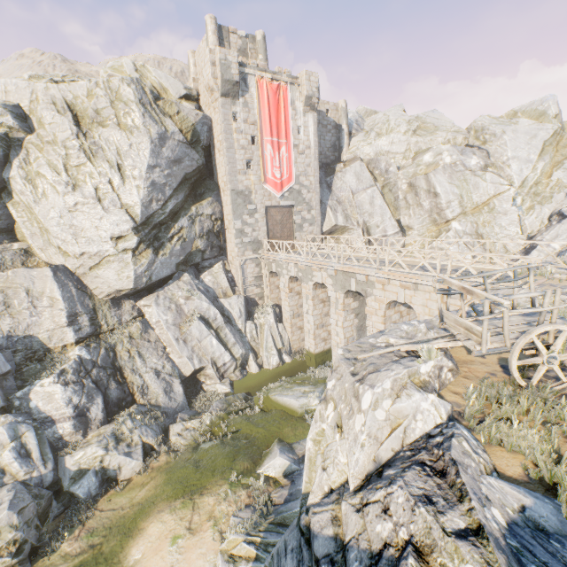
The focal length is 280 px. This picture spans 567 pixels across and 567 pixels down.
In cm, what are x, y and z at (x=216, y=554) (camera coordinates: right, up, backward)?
(-215, -869, -910)

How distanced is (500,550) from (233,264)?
23.1 m

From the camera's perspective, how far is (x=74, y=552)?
10.4 meters

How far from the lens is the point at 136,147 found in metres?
18.5

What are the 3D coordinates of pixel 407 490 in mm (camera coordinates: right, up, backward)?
(1310, -2192, -3004)

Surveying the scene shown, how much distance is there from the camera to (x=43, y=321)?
16.2m

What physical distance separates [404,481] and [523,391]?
2876 millimetres

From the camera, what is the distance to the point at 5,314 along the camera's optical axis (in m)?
15.8

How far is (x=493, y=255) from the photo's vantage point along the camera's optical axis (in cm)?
998

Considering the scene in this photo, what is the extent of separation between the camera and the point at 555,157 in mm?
25656

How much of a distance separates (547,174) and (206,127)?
29609 mm

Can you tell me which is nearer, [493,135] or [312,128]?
[312,128]

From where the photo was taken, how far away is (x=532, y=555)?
239 cm

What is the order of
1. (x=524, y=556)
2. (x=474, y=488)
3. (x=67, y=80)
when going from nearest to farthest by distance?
(x=524, y=556), (x=474, y=488), (x=67, y=80)

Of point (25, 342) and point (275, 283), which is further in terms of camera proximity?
point (275, 283)

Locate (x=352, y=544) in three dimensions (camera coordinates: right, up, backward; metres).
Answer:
(0.75, -2.84, -3.09)

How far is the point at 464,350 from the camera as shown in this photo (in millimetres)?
6246

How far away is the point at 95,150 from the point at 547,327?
23.0 meters

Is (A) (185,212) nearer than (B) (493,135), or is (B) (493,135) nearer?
(A) (185,212)

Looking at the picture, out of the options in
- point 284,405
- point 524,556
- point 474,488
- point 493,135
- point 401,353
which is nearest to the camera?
point 524,556

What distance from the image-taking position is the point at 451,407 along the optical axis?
4.32 meters

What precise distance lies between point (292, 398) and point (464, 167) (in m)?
26.6

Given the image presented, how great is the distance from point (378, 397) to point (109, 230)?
19181mm
